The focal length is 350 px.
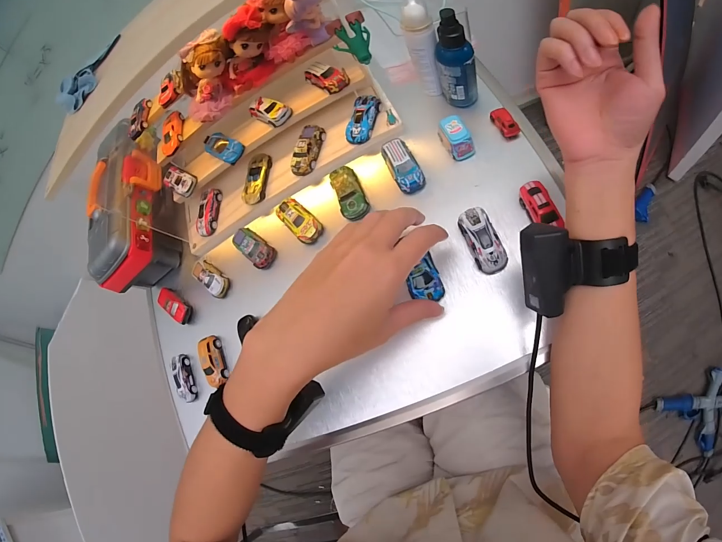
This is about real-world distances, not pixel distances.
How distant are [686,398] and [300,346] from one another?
3.946ft

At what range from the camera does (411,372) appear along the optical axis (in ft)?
1.085

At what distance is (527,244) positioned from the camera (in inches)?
8.84

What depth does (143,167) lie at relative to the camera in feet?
1.394

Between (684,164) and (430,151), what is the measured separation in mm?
1022

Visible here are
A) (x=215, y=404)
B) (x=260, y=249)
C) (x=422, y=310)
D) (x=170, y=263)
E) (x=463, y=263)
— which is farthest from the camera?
(x=170, y=263)

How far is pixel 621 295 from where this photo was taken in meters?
0.209

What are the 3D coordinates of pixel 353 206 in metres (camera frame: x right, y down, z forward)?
(-0.008, -0.069, 0.364)

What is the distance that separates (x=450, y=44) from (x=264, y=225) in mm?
300

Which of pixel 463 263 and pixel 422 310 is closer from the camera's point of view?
pixel 422 310

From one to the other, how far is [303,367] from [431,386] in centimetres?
14.8

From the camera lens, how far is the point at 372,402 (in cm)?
33.5

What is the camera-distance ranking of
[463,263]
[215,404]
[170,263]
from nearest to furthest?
[215,404], [463,263], [170,263]

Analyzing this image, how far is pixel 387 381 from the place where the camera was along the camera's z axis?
336 mm

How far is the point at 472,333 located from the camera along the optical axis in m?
0.314

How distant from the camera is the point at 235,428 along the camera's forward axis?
227 mm

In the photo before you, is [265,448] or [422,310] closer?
[265,448]

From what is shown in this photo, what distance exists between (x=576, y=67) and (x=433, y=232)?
17.4 centimetres

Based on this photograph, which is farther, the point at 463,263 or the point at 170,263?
the point at 170,263

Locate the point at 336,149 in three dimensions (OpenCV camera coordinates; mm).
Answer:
(-33, -146, 397)

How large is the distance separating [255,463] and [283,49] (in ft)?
1.359

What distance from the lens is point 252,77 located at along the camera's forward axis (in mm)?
350

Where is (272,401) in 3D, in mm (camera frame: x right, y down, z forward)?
(-64, 90, 223)
